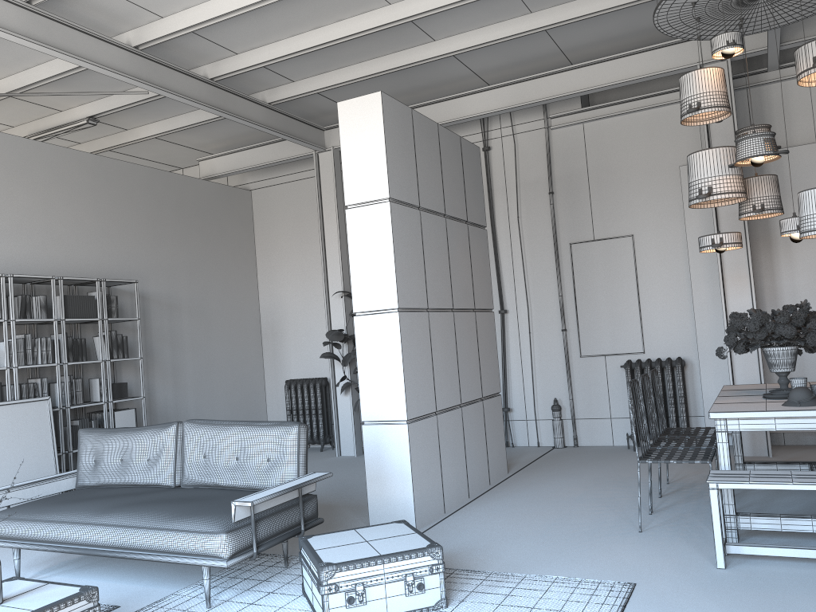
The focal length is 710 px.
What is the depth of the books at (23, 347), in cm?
663.5
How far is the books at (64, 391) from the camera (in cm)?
708.4
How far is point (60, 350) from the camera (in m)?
7.005
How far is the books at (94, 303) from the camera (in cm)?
740.0
